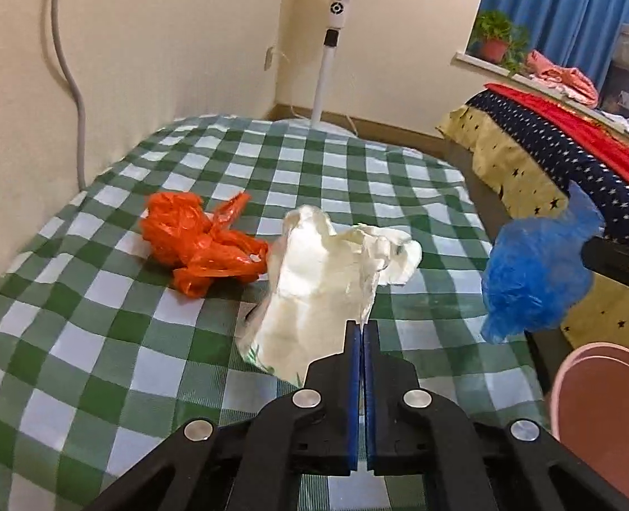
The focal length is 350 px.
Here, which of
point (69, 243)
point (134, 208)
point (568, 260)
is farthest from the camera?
point (134, 208)

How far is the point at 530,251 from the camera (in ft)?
0.59

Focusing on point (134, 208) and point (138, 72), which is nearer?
point (134, 208)

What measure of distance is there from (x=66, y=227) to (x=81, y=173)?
0.332 ft

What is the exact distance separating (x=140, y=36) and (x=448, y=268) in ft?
1.55

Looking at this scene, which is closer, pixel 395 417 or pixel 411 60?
pixel 395 417

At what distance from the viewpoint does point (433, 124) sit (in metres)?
1.46

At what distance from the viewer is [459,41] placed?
3.933 ft

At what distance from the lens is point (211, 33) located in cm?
57.4

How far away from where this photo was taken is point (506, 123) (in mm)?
729

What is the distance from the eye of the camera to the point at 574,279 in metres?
0.16

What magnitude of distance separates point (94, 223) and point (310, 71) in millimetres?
1337

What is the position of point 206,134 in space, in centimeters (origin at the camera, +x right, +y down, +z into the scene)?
(-16.2, -17.3, 46.7)

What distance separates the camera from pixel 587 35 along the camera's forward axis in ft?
4.60

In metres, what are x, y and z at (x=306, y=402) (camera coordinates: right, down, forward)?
(-0.003, 0.035, 0.078)

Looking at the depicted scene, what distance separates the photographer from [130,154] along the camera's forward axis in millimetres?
391

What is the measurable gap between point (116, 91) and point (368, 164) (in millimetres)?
357

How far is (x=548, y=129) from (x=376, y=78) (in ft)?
3.14

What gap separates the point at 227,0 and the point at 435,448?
0.81 meters

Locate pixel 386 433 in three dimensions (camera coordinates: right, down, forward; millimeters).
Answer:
(15, 41, 70)

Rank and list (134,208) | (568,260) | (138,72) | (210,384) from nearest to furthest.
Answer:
(568,260), (210,384), (134,208), (138,72)

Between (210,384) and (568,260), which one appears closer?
(568,260)

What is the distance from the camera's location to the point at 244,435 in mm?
73
